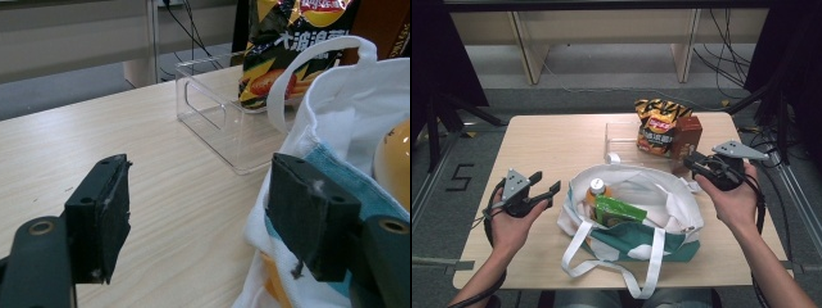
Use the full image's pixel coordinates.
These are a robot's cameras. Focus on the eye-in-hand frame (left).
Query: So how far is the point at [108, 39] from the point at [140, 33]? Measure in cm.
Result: 18.3 cm
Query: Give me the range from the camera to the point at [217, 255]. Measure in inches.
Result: 9.0 in
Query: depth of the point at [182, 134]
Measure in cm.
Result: 37.4 cm
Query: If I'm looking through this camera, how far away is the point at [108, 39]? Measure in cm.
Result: 142.1 cm
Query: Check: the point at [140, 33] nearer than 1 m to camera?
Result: No
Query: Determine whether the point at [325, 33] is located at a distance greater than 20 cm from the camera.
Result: Yes
